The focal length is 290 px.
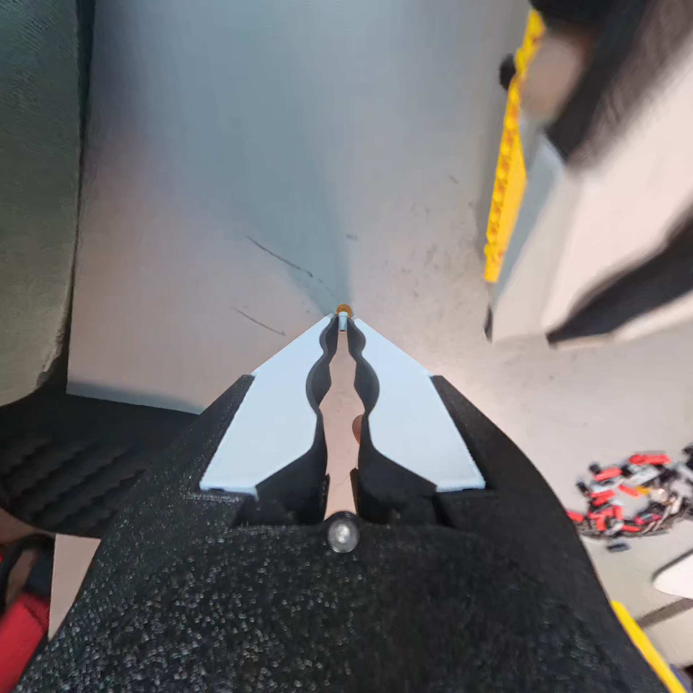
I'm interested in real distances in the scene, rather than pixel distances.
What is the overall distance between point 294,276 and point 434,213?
0.072 m

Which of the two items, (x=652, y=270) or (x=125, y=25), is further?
(x=125, y=25)

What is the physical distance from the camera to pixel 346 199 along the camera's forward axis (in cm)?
12.9

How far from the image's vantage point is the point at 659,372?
171mm

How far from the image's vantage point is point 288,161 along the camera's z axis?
0.401 ft

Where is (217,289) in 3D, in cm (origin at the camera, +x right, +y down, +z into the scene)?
(-6.6, -2.9, 14.9)

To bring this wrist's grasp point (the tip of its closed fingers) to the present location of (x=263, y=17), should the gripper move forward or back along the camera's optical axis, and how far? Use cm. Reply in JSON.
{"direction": "back", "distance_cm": 5.1}

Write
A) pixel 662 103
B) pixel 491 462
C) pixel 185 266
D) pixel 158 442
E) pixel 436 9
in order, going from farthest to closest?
pixel 158 442
pixel 185 266
pixel 436 9
pixel 491 462
pixel 662 103

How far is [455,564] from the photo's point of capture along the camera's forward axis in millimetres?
48

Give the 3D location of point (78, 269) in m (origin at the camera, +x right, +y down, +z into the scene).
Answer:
(-0.133, -0.038, 0.144)

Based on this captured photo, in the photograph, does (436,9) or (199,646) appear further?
(436,9)

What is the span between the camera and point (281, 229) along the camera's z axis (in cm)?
13.5

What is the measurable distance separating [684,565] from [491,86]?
41.5 centimetres

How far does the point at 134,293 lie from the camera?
5.92 inches

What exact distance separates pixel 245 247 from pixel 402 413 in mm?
109

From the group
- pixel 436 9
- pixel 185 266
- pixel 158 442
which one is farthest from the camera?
pixel 158 442

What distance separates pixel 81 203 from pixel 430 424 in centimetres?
17.3

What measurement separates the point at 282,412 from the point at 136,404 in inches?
6.11

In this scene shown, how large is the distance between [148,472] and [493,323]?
0.338 feet

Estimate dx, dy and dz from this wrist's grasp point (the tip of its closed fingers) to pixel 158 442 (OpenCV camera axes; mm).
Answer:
(-112, 72, 21)

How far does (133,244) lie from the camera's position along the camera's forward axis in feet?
0.455

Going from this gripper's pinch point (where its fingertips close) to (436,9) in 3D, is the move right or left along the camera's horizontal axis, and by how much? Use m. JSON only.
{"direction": "right", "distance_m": 0.031}

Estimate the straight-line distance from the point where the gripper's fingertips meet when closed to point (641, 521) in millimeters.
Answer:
292

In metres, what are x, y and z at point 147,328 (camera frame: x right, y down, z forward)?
(-0.109, -0.010, 0.160)

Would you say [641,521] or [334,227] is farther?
[641,521]

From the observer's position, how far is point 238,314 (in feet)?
0.511

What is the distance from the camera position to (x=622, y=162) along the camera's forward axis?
0.144ft
